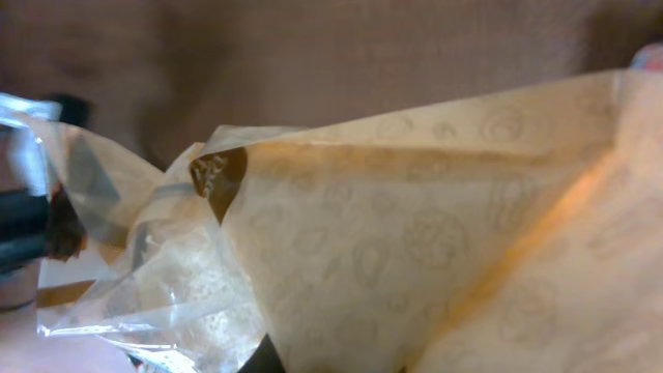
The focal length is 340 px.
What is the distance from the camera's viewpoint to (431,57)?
0.844 ft

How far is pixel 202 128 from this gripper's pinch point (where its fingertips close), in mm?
272

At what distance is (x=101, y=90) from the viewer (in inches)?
13.35

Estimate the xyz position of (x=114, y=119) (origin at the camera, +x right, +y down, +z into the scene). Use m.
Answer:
(-0.221, -0.068, 0.345)

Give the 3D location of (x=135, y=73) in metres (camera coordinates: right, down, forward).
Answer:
(-0.188, -0.109, 0.324)

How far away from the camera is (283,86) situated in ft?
0.957

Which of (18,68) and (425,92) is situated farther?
(18,68)

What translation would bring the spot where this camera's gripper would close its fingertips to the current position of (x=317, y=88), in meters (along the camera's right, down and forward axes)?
(-0.009, -0.117, 0.190)

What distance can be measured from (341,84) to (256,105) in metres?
0.080

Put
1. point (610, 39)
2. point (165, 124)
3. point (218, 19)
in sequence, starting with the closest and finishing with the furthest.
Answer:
point (610, 39)
point (218, 19)
point (165, 124)

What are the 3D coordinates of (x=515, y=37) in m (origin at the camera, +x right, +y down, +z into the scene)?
(0.135, -0.106, 0.240)

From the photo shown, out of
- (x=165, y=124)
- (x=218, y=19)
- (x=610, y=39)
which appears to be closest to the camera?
(x=610, y=39)

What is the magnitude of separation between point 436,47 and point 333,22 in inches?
3.29

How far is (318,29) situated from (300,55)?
2.5 centimetres

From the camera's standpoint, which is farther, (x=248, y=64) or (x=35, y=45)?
(x=35, y=45)

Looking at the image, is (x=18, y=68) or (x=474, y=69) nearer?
(x=474, y=69)

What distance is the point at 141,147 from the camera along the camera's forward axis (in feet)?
1.133

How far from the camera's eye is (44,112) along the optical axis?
0.252 meters

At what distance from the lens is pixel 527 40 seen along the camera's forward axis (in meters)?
0.239

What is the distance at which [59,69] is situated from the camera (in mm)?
345

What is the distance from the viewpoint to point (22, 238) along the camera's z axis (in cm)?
23.9

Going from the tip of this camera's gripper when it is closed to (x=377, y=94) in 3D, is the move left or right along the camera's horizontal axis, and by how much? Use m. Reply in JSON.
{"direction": "right", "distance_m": 0.040}

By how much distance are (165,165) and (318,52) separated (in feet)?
0.638

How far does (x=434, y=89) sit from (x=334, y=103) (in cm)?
8.2

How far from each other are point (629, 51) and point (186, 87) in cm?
34.9

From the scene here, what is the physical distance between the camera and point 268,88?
0.296 m
